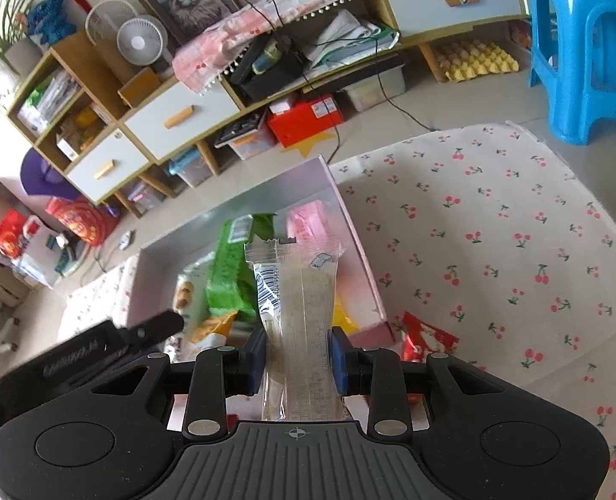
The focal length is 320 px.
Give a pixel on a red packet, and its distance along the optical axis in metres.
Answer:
(425, 339), 0.193 metres

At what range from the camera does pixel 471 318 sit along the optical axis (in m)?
0.211

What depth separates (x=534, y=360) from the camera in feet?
0.561

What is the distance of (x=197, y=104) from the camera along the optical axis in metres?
0.901

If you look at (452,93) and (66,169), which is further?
(66,169)

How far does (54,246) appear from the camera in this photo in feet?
4.572

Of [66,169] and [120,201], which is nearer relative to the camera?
[66,169]

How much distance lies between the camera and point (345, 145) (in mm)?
935

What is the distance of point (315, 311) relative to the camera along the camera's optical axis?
0.129m

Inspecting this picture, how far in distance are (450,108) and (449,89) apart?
12.0cm

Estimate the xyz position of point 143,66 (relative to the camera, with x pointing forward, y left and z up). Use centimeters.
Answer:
(87.8, 57.3, 65.5)

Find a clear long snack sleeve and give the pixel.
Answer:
(298, 305)

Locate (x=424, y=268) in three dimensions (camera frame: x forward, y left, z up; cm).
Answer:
(25.2, -9.7, -1.5)

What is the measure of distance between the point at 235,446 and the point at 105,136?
121.4 cm

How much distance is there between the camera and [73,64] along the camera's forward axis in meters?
0.704

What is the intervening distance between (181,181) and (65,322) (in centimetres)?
87.5

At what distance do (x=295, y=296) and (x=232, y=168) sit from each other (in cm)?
110.0

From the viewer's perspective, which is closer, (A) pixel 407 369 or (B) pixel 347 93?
(A) pixel 407 369

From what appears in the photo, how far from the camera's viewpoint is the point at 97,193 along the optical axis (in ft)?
3.633
